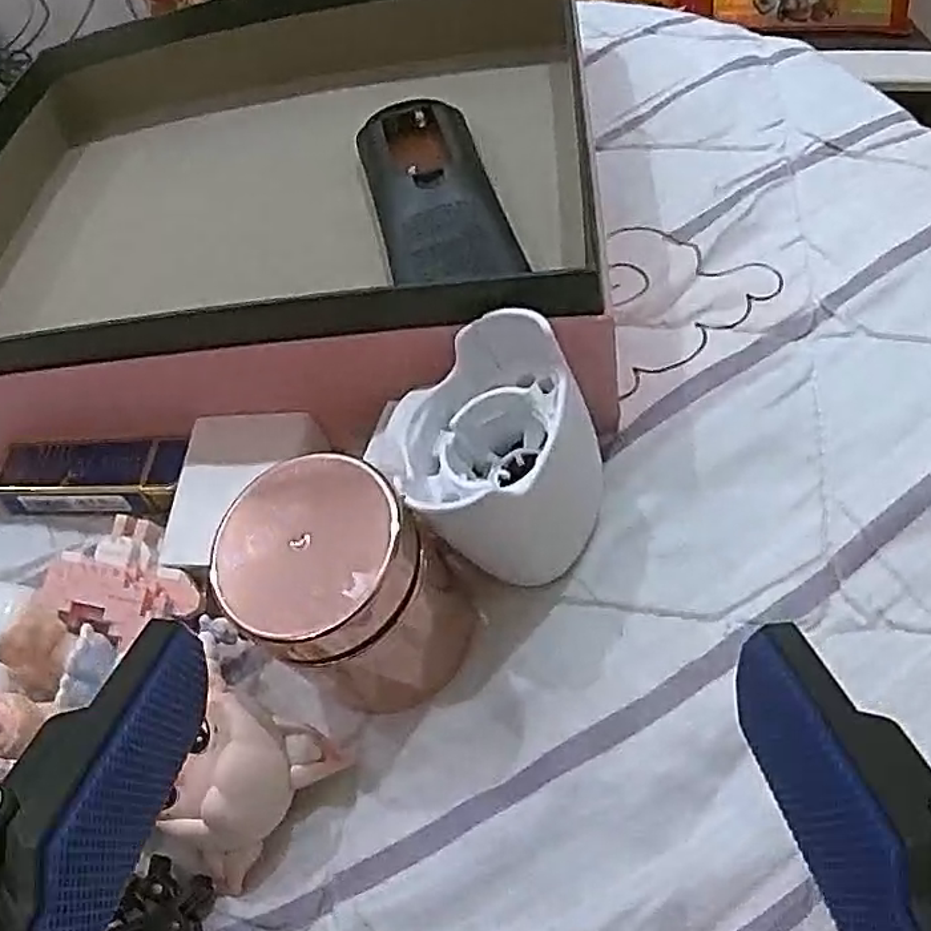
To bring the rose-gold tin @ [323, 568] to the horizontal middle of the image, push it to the right.
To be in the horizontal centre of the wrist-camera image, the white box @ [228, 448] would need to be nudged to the right.
